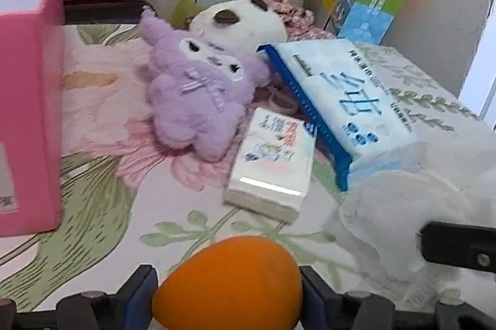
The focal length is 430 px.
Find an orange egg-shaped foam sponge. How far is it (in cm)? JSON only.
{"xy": [233, 295], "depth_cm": 12.3}
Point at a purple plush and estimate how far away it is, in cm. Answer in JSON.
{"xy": [202, 89], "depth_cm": 25.8}
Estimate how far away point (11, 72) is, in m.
0.140
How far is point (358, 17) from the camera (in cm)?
83.0
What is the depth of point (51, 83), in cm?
18.0
